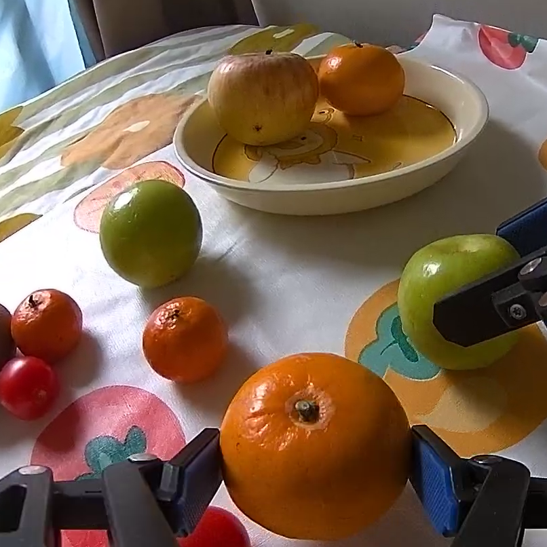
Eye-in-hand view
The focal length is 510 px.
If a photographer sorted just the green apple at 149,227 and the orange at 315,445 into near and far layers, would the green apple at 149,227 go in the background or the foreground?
the background

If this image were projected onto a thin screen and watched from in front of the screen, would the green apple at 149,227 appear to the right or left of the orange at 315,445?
left

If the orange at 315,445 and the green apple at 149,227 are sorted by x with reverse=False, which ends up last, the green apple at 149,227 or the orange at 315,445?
the orange

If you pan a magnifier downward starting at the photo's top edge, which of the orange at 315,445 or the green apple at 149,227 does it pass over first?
the green apple

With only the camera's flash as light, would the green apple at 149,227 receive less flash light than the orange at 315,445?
yes

